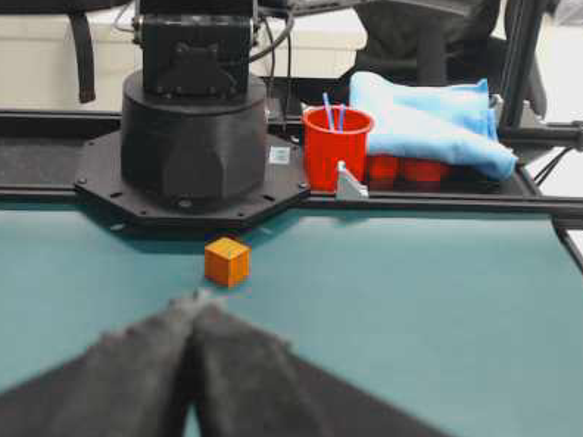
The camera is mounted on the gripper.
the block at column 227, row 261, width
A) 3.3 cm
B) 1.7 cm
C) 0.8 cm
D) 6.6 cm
A

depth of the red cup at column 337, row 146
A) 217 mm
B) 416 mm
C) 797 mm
C

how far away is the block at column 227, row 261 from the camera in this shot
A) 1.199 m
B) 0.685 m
B

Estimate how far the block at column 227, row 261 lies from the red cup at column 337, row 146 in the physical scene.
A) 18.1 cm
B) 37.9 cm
A

